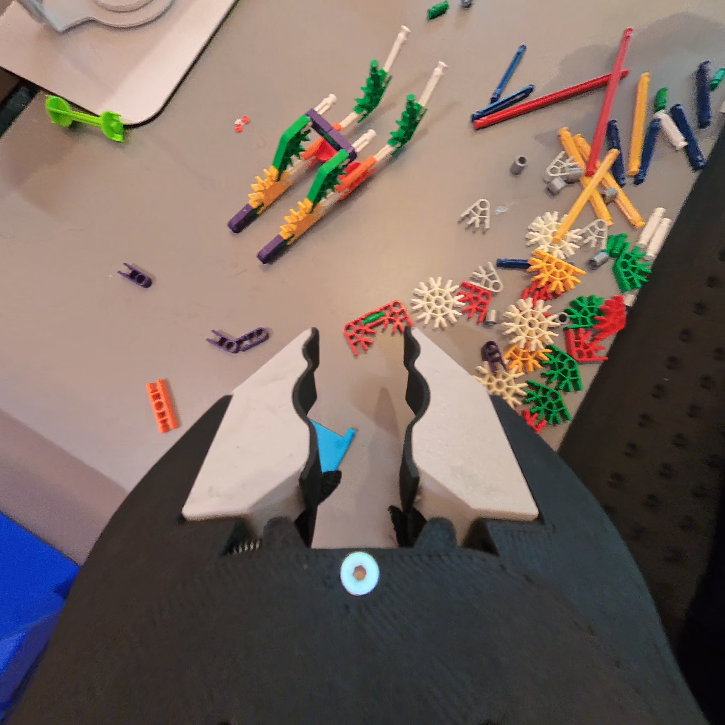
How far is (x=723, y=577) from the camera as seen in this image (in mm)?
176

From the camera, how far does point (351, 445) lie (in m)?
0.215

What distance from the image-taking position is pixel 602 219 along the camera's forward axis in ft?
0.746

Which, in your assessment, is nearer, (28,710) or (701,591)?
(28,710)

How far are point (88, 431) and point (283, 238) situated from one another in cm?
19.7

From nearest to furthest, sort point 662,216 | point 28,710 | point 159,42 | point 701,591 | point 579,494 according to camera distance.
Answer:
point 28,710, point 579,494, point 701,591, point 662,216, point 159,42

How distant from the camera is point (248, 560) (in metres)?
0.051

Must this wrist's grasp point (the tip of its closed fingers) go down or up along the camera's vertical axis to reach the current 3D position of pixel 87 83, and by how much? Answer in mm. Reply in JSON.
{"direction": "up", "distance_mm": 214}

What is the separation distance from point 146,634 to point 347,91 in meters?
0.334

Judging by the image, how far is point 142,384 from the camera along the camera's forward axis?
222mm

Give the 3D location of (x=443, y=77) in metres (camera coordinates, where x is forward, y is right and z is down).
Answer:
(0.250, 0.067, -0.234)

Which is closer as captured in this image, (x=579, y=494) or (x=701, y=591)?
(x=579, y=494)

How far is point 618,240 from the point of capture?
225 millimetres

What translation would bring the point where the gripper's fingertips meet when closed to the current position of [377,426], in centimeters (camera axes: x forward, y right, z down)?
(6.5, 1.0, 6.1)

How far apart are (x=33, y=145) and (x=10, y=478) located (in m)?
0.261

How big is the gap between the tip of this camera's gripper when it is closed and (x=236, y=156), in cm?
20.4

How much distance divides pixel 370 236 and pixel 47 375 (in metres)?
0.261

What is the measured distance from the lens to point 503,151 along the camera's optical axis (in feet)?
0.791

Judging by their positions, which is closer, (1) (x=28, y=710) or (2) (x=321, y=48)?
(1) (x=28, y=710)

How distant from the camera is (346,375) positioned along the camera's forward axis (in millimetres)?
221

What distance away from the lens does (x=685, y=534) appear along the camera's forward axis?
7.25 inches

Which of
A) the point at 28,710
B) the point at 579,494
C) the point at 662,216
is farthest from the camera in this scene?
the point at 662,216

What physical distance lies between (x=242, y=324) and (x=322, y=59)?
0.766 ft

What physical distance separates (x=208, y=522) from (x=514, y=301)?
9.13 inches

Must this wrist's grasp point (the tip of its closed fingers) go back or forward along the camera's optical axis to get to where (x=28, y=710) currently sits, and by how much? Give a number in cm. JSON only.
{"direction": "back", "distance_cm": 11.2}

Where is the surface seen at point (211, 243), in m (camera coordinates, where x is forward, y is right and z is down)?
(0.235, -0.117, -0.092)

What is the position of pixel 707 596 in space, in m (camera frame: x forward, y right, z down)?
(0.177, 0.201, 0.137)
